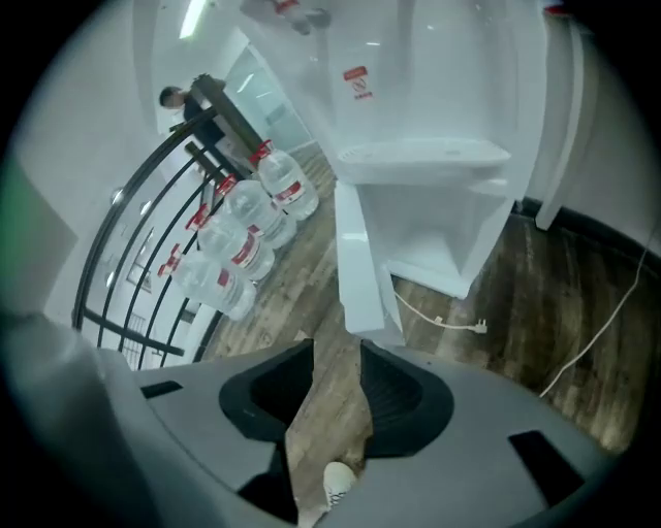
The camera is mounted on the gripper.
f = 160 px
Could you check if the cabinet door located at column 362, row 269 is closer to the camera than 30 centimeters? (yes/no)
yes
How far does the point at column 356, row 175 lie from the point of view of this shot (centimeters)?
23.1 centimeters, roughly.
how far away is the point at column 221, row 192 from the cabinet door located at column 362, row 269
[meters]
About 0.936 meters.
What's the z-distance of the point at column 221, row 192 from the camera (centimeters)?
It's 70.0 centimeters away.
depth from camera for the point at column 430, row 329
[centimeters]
Approximately 41.2 centimeters.
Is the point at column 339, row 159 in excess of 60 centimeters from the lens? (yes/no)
no
